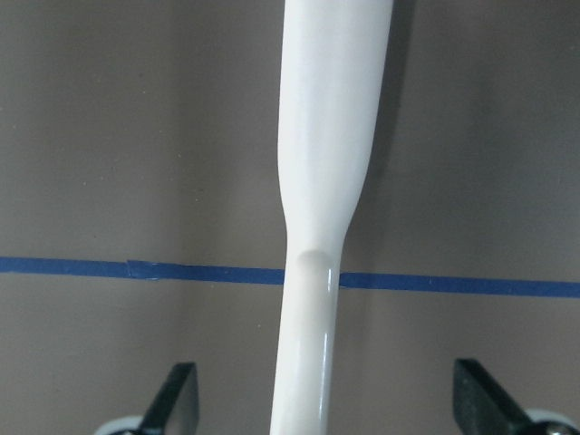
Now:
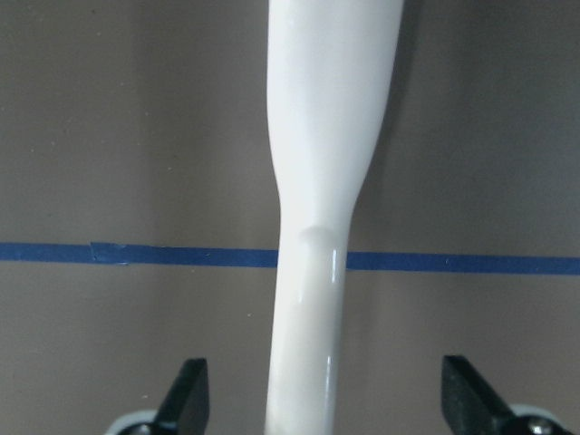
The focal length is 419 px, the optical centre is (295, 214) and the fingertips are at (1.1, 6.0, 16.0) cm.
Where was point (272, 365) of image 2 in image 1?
[277, 371]
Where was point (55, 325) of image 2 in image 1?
[92, 331]
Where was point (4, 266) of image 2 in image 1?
[54, 279]
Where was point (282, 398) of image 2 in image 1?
[285, 401]
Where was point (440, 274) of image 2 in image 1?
[425, 293]
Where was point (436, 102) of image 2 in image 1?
[418, 149]
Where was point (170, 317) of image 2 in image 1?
[191, 326]
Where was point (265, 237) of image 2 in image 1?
[274, 259]
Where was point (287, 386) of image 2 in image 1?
[289, 390]
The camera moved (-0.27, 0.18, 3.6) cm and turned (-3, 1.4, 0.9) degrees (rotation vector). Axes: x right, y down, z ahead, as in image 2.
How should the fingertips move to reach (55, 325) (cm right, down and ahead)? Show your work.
In image 1: (92, 331)
Lens distortion: small
With the camera's turn undone = (92, 331) rotated by (3, -1.4, -0.9) degrees = (84, 312)
Shift in x = 84 - 55 = 29 px
Pixels from centre = 84 - 295 = -211 px
Depth = (focal length * move right - pixels from centre * move ahead) / shift = (419 * (-0.27) - (-211) * 3.6) / 29 = (-113.13 - (-759.6)) / 29 = 646.47 / 29 = 22.3 cm
Right of the camera = (x - centre x) * depth / focal length = (55 - 295) * 22.3 / 419 = -12.8 cm
Down from the camera = (y - centre y) * depth / focal length = (325 - 214) * 22.3 / 419 = 5.9 cm
Offset = (right, down, depth) - fingertips = (-12.8, 5.9, 22.3) - (1.1, 6.0, 16.0) = (-13.9, -0.1, 6.3) cm
Is that point where the fingertips would close? no
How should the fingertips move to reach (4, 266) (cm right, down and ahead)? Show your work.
In image 1: (54, 279)
Lens distortion: small
With the camera's turn undone = (54, 279) rotated by (3, -1.4, -0.9) degrees = (43, 261)
Shift in x = 43 - 4 = 39 px
Pixels from centre = 43 - 295 = -252 px
Depth = (focal length * move right - pixels from centre * move ahead) / shift = (419 * (-0.27) - (-252) * 3.6) / 39 = (-113.13 - (-907.2)) / 39 = 794.07 / 39 = 20.4 cm
Right of the camera = (x - centre x) * depth / focal length = (4 - 295) * 20.4 / 419 = -14.2 cm
Down from the camera = (y - centre y) * depth / focal length = (266 - 214) * 20.4 / 419 = 2.5 cm
Offset = (right, down, depth) - fingertips = (-14.2, 2.5, 20.4) - (1.1, 6.0, 16.0) = (-15.3, -3.5, 4.4) cm
Is that point where the fingertips would close? no
